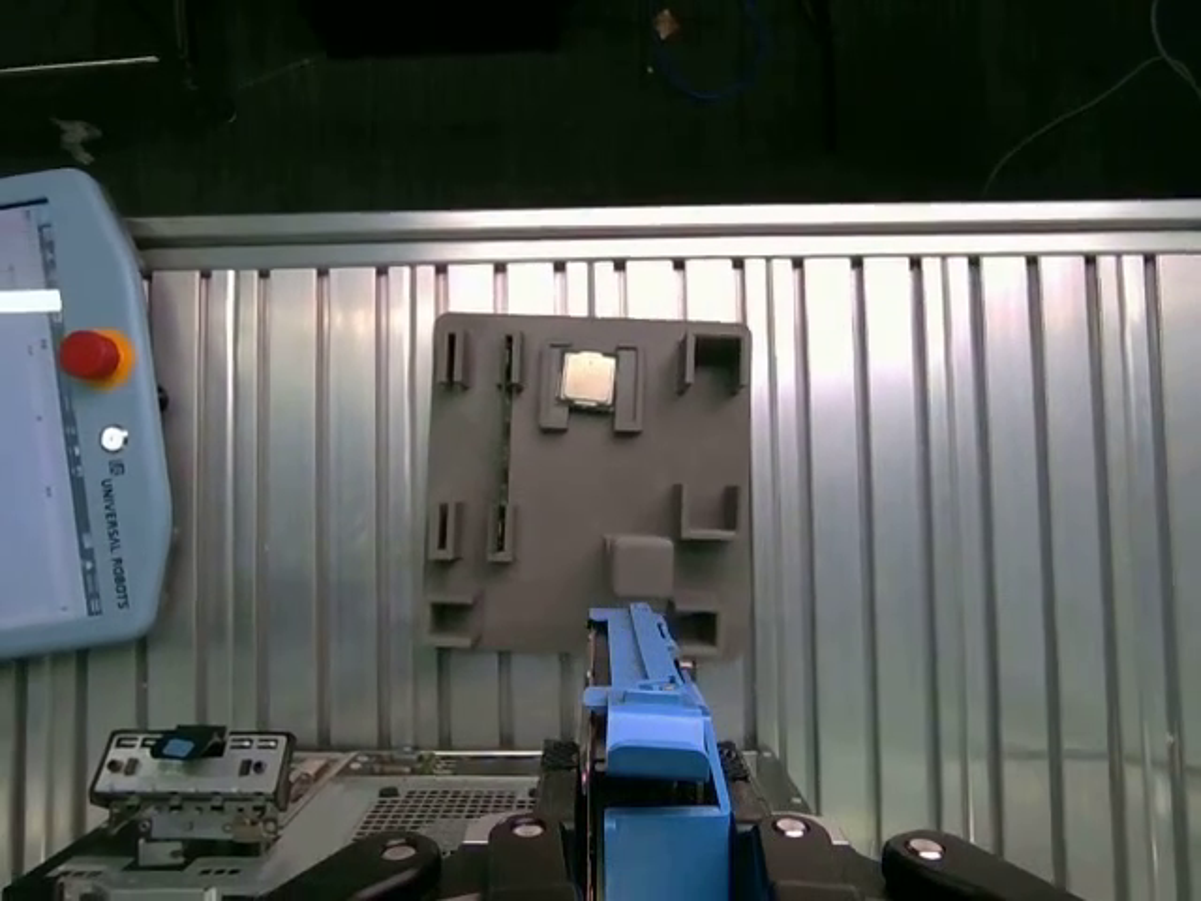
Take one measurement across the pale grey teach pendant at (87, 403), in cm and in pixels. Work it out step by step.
Real span ~ 29.0 cm
Opposite edges: (87, 175), (87, 648)
Span in the image = 648 - 175 = 473 px
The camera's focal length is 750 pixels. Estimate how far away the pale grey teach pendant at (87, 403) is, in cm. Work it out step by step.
Depth = focal length * real span / span in the image = 750 * 29.0 / 473 = 46.0 cm
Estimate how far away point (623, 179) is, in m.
1.33
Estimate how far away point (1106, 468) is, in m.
0.49
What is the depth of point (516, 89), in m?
1.33
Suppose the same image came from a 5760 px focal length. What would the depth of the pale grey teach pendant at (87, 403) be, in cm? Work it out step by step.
Depth = focal length * real span / span in the image = 5760 * 29.0 / 473 = 353.2 cm
